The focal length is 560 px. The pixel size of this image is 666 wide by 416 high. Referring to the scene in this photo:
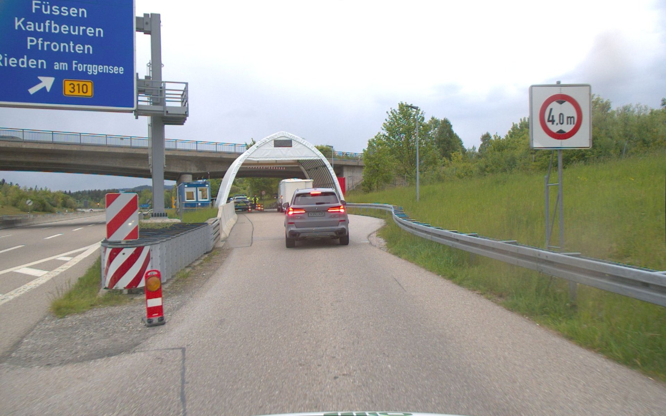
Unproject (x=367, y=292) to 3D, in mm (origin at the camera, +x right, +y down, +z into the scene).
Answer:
(483, 1391, 9328)

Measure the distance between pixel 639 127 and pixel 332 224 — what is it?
21.3 m

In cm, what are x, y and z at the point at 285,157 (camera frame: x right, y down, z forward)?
(-460, -395, 4903)

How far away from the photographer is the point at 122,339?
23.3 feet

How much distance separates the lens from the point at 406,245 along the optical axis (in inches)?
596

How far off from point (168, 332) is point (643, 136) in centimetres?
2482

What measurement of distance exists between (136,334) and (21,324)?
5.93 ft

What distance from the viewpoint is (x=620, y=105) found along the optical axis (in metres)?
31.2

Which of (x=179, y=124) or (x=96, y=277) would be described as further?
(x=179, y=124)

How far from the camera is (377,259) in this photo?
13881 mm

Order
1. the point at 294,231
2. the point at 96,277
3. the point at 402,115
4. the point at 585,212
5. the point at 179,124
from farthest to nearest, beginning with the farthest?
1. the point at 402,115
2. the point at 179,124
3. the point at 294,231
4. the point at 585,212
5. the point at 96,277

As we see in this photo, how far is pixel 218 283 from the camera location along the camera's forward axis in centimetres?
1114

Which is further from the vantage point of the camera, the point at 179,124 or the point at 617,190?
the point at 179,124

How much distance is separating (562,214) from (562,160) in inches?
771

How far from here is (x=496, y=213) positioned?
15.9m

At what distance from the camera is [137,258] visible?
9489 mm

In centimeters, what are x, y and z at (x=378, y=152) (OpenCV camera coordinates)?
(426, -534, 6003)

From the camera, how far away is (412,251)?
13.8 metres

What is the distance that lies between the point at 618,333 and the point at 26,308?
8.63 meters

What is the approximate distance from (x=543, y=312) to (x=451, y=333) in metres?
1.53

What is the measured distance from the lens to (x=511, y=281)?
8788mm

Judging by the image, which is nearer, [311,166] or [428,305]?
[428,305]

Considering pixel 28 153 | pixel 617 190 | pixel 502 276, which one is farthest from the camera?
pixel 28 153
